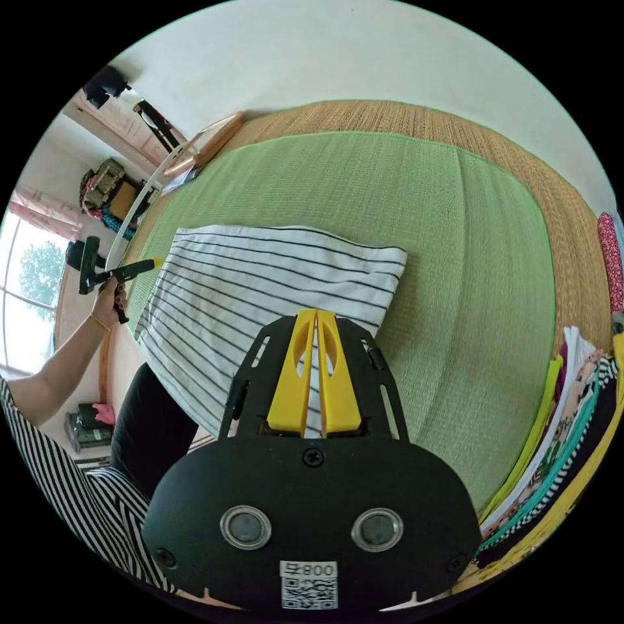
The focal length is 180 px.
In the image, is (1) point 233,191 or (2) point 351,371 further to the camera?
(1) point 233,191

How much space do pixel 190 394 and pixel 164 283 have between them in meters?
0.289

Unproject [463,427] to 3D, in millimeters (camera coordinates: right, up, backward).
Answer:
(181, -134, -157)

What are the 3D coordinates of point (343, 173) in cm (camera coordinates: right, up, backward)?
(5.1, 27.0, -27.7)

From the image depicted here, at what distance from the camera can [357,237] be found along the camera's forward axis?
0.810 ft

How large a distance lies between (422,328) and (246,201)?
0.415 meters

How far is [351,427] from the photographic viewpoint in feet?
0.196

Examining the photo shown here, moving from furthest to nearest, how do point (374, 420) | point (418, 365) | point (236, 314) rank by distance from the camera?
point (236, 314) > point (418, 365) > point (374, 420)

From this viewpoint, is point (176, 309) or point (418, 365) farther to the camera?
point (176, 309)

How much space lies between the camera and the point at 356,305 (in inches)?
8.39

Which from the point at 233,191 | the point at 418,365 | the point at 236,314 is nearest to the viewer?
the point at 418,365

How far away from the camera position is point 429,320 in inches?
7.75

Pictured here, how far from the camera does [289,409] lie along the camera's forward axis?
0.064m

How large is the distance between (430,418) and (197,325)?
0.381 metres

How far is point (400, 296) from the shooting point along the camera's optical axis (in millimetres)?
213

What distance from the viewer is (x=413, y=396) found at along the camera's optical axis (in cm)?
18.6

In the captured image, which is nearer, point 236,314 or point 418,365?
point 418,365

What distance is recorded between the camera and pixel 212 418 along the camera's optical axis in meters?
0.228

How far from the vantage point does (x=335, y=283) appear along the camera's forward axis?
232 mm

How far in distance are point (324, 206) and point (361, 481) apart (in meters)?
0.331

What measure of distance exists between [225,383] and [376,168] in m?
0.444

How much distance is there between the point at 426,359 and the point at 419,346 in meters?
0.017

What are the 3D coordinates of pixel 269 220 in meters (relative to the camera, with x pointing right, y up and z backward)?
(-0.086, 0.180, -0.305)
